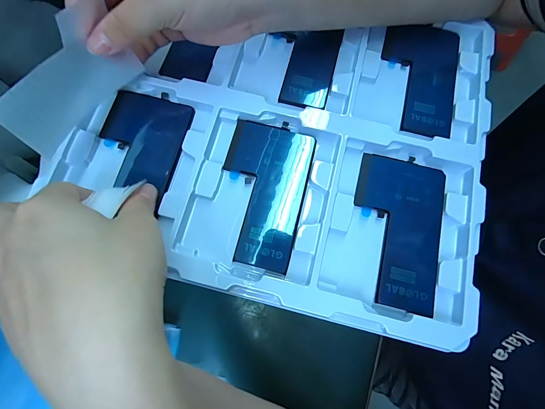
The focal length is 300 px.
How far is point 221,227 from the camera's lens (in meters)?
0.225

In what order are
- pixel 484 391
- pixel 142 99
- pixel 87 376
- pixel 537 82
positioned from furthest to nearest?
pixel 537 82 → pixel 142 99 → pixel 484 391 → pixel 87 376

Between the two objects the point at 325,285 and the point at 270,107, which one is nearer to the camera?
the point at 325,285

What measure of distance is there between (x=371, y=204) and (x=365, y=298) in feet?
0.223

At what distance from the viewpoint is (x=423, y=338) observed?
0.644 feet

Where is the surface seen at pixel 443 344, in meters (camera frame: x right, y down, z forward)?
(0.111, 0.091, 0.195)

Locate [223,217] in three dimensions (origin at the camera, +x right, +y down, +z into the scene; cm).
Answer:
(-3.7, 1.0, 22.7)

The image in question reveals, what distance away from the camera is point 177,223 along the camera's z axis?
0.217 metres

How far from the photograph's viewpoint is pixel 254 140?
0.239 metres

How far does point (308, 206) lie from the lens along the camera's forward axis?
232mm

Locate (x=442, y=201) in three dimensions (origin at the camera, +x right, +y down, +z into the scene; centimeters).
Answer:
(12.8, -0.2, 22.7)

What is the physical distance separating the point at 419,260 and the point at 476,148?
0.328 ft

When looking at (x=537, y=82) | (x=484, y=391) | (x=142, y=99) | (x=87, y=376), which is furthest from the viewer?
(x=537, y=82)

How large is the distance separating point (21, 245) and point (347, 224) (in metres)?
0.187

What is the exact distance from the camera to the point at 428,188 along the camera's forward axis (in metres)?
0.228

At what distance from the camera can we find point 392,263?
21.4 centimetres

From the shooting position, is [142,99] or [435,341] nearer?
[435,341]

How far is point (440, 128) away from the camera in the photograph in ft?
0.797

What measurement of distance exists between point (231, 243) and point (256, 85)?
137mm

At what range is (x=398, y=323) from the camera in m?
0.196

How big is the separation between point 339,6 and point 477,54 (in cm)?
13.4

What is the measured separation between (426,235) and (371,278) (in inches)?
2.02
